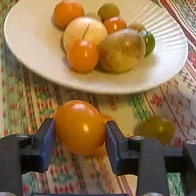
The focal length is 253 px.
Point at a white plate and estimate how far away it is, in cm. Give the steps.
Position in the image: (33, 46)
Edge pixels: (5, 18), (186, 59)
Span in pixels = √((186 − 5)² + (59 − 18)²) = 186 px
Real span ≈ 20.8 cm
Depth = focal length × real span / span in pixels = 253 × 20.8 / 186 = 28.3 cm
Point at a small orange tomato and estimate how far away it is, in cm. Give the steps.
Position in the image: (79, 126)
Edge pixels: (75, 154), (83, 101)
Span in pixels = √((83 − 75)² + (154 − 101)²) = 54 px
Real span ≈ 3.2 cm
Depth = focal length × real span / span in pixels = 253 × 3.2 / 54 = 15.0 cm
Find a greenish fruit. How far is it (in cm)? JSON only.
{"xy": [157, 129], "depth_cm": 21.2}
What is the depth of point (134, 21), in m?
0.34
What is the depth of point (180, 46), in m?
0.28
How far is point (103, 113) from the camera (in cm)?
24.8
